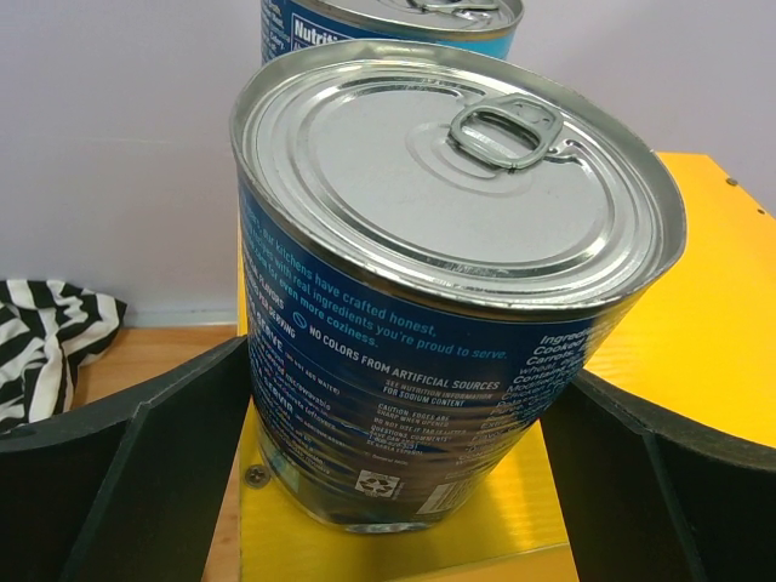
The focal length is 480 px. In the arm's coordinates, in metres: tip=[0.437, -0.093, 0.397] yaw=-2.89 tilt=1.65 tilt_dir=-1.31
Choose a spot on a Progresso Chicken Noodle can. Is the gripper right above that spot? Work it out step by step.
Progresso Chicken Noodle can: at (456, 224)
Spot straight below the gripper: (393, 354)
Offset right in the image ≈ -0.002 m
Offset up in the image ≈ -0.032 m, ignoring height (the point only appears above the landing spot because of the viewpoint)
Image right, in the arm's axes = (cos(yaw), sin(yaw)) = (cos(-2.89), sin(-2.89)) = (-0.969, -0.249)
Image up, in the arm's axes = (-sin(yaw), cos(yaw)) = (0.249, -0.969)
Move = offset right · image right + offset up · image up = -0.002 · (-0.969, -0.249) + (-0.032) · (0.249, -0.969) = (-0.006, 0.032) m
Goal = tip + move = (0.437, -0.093) + (-0.006, 0.032) = (0.431, -0.061) m
Length of the move = √((-0.006)² + 0.032²) = 0.033 m
Lined up (within 0.02 m)? 0.033 ≥ 0.02, so no
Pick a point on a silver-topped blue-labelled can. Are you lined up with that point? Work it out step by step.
Silver-topped blue-labelled can: at (478, 24)
Spot straight below the gripper: (393, 354)
Offset right in the image ≈ 0.010 m
Offset up in the image ≈ 0.060 m
Image right, in the arm's axes = (cos(yaw), sin(yaw)) = (cos(-2.89), sin(-2.89)) = (-0.969, -0.249)
Image up, in the arm's axes = (-sin(yaw), cos(yaw)) = (0.249, -0.969)
Move = offset right · image right + offset up · image up = 0.010 · (-0.969, -0.249) + 0.060 · (0.249, -0.969) = (0.005, -0.061) m
Goal = tip + move = (0.437, -0.093) + (0.005, -0.061) = (0.442, -0.154) m
Length of the move = √(0.005² + (-0.061)²) = 0.061 m
Lined up (within 0.02 m)? 0.061 ≥ 0.02, so no
